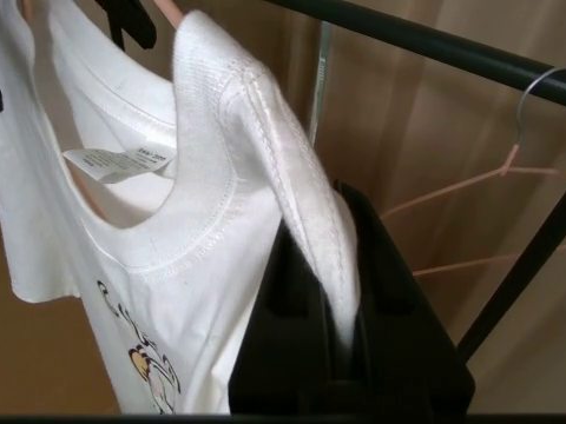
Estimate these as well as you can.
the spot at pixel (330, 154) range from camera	29.5 inches
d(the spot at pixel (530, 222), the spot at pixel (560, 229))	10.2 inches
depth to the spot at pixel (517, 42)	17.4 inches
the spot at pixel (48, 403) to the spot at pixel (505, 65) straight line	56.1 inches
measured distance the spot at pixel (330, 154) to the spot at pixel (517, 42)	14.6 inches
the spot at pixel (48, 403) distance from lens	45.9 inches
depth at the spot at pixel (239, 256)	6.0 inches
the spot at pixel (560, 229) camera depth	12.2 inches
